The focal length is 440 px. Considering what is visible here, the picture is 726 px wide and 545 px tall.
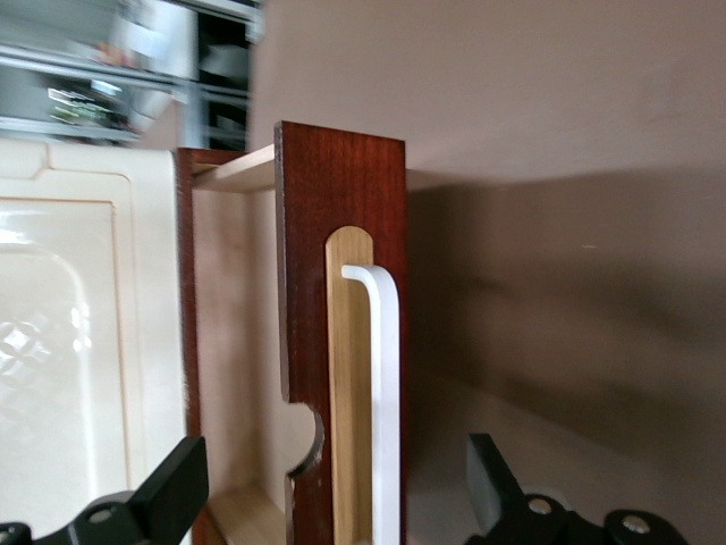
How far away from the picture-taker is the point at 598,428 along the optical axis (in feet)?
0.90

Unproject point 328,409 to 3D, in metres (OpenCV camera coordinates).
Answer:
(-0.019, 0.067, 0.226)

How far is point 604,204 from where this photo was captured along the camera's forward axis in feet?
0.86

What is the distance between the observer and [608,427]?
0.883 feet

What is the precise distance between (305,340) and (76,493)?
239 mm

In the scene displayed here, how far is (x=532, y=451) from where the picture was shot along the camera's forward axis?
0.32m

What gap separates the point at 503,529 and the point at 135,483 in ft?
1.10

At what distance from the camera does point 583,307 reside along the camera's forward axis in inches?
10.89

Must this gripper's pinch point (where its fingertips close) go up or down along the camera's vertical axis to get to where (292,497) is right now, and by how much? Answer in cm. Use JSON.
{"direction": "down", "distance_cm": 6.0}

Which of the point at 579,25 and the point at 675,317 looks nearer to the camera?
the point at 675,317

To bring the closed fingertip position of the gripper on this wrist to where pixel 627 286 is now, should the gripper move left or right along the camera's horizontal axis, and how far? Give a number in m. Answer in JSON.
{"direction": "right", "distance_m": 0.163}

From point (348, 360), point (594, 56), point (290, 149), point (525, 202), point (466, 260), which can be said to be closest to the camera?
point (290, 149)

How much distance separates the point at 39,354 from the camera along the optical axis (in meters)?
0.29

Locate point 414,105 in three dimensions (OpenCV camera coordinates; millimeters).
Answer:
(44, -158, 401)

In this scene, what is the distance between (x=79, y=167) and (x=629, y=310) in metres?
0.36

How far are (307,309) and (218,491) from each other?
9.68 inches

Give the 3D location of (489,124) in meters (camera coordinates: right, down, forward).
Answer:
(0.093, -0.116, 0.329)

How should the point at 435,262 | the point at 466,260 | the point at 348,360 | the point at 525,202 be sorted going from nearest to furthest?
the point at 348,360 → the point at 525,202 → the point at 466,260 → the point at 435,262

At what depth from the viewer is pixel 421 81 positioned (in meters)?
0.39

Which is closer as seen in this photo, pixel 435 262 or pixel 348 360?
pixel 348 360

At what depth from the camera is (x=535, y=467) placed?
1.039 feet

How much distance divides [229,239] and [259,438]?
0.17m

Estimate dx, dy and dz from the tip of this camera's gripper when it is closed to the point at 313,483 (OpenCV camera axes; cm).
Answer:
(-1.5, 5.3, 6.3)

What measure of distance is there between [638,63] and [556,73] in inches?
2.01

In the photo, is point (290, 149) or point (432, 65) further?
point (432, 65)

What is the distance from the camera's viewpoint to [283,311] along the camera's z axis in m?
0.21

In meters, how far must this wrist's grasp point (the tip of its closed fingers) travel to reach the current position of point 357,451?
0.08
